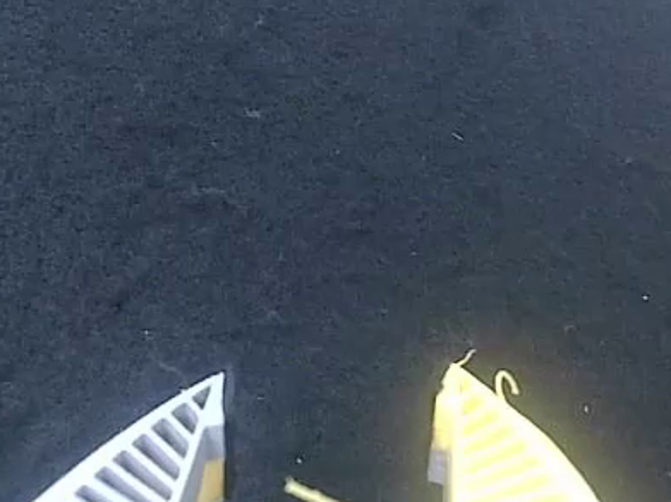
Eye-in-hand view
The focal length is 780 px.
**If I'm looking through this camera, how far away is the surface at (464, 163)? Roughly is fine.**
254mm

**I want to know how far the surface at (452, 312) is from the camera. Roughly is fine.**
223mm

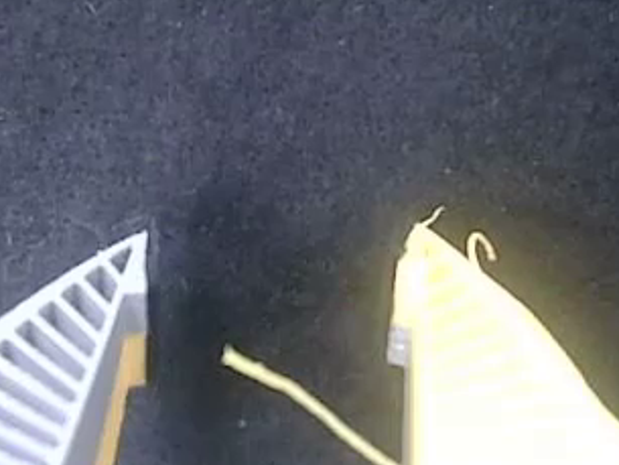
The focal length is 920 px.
**If I'm looking through this camera, how far away is the surface at (297, 455)? Roughly is fine.**
145mm

**I want to know how far the surface at (617, 137) is from the camera. Roughly is fine.**
145mm

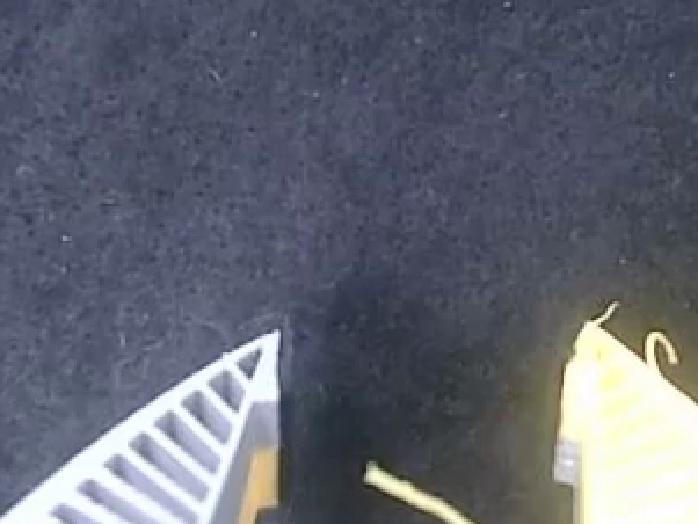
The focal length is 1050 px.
**If I'm looking through this camera, how far away is the surface at (476, 360)? Roughly is fine.**
142mm

**I want to know how far the surface at (430, 45) is from the camera. Roughly is fine.**
142mm

